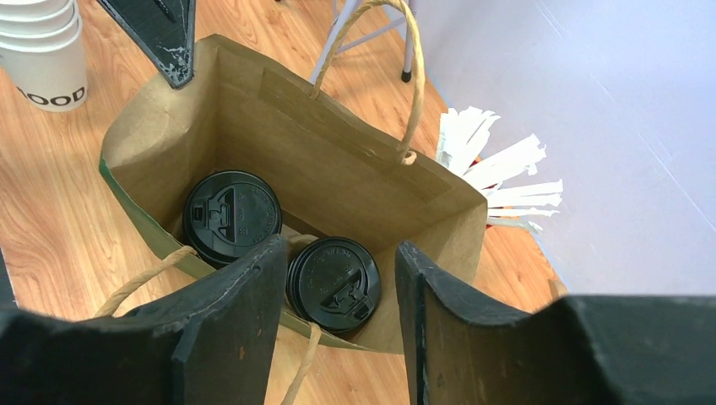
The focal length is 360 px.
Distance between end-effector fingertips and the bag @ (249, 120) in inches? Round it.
7

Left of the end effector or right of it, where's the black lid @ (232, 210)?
left

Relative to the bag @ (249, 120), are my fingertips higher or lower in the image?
lower

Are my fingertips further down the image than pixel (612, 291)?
no

